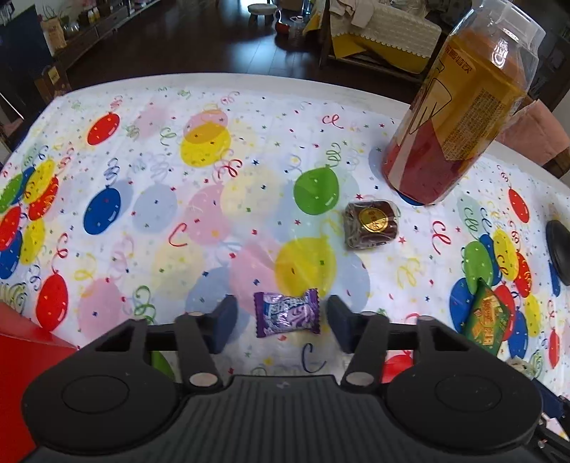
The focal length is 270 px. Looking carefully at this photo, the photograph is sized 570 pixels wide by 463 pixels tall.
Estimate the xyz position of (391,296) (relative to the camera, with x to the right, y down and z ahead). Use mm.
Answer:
(77, 41, 175)

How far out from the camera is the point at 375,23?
1.092 meters

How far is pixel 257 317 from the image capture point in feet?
0.530

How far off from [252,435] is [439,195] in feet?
0.706

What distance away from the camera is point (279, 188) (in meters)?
0.203

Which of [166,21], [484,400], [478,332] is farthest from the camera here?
[166,21]

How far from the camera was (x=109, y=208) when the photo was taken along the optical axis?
183mm

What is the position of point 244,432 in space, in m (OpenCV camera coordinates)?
(-0.007, 0.039, 0.043)

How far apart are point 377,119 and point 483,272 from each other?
18.6 cm

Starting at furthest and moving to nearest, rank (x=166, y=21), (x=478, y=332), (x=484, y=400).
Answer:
1. (x=166, y=21)
2. (x=478, y=332)
3. (x=484, y=400)

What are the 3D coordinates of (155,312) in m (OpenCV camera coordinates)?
(-0.082, 0.049, 0.156)

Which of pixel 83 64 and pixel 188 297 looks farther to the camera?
pixel 83 64

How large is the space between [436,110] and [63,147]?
35.1 centimetres

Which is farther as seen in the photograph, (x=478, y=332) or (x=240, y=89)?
(x=240, y=89)

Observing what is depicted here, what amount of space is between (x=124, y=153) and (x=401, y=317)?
0.881 ft

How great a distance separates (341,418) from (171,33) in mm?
2728

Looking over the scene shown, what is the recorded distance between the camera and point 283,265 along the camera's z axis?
0.178m

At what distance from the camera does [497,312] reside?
0.162m

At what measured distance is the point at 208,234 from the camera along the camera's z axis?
0.183m

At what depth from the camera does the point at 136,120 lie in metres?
0.226

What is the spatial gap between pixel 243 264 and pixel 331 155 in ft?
0.399

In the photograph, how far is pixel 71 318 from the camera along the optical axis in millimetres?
144

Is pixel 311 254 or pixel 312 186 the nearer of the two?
pixel 311 254
